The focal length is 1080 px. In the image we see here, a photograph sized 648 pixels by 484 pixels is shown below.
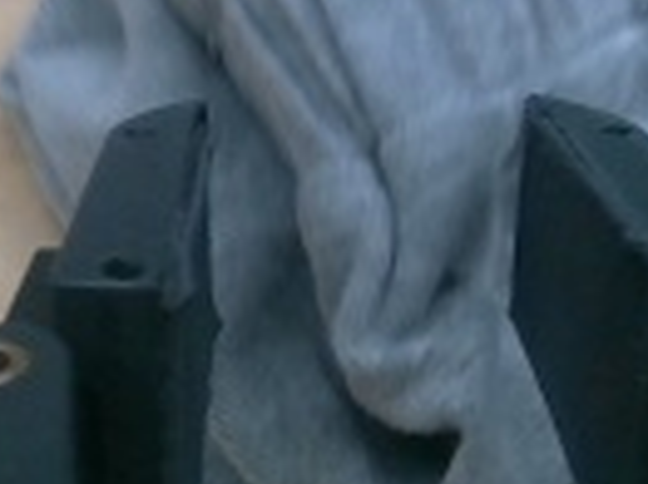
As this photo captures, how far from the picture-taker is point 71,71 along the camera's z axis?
157 millimetres

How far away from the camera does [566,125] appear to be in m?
0.10

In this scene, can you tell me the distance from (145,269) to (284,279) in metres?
0.06

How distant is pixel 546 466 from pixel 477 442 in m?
0.01

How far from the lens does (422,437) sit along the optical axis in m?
0.13

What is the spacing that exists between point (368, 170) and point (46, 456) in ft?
0.23

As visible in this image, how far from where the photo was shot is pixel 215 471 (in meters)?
0.13

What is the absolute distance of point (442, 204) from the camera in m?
0.12

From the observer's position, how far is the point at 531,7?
0.469 feet

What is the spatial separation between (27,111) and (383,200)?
0.206ft

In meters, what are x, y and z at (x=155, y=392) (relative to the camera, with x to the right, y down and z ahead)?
(-0.012, 0.010, 0.075)

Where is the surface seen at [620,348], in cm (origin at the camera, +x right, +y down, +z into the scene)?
(2.1, 0.8, 8.1)

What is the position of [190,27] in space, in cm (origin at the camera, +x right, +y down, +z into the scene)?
(-1.9, -3.0, 14.5)

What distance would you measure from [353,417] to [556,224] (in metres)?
0.04

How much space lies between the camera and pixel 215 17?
0.440 ft

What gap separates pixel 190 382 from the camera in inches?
3.20

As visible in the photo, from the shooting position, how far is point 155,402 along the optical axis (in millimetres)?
75

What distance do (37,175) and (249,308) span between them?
4.3 centimetres
